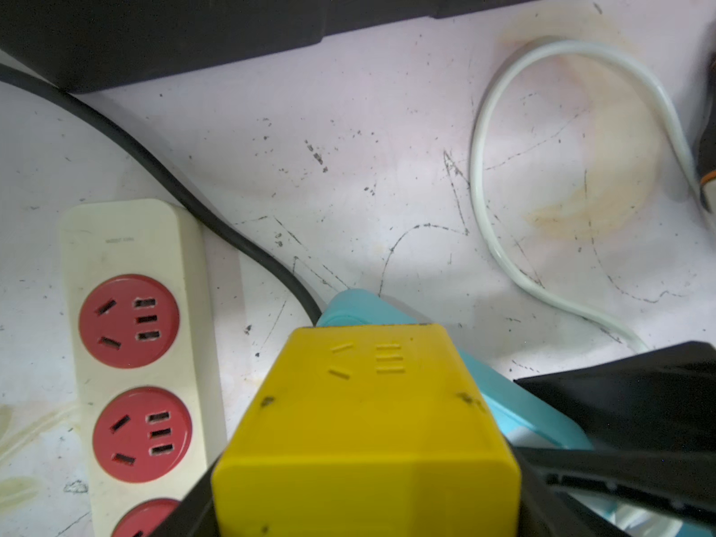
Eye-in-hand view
- Give the depth of the surface at column 654, row 78 relative to the camera.
a) 21 centimetres
b) 38 centimetres
- a)
- distance camera the surface at column 308, row 424
A rough figure will do.
- 7 centimetres
- Depth of the surface at column 132, row 453 minus depth of the surface at column 316, row 428? A rough figure will do.
- 6 centimetres
- Could you work out the distance between the surface at column 132, row 453 and the surface at column 654, row 78?
a) 38 centimetres
b) 22 centimetres
c) 65 centimetres
- a)
- Would the surface at column 572, row 321 be more than 10 centimetres from the camera in this shot?
a) Yes
b) No
- a)
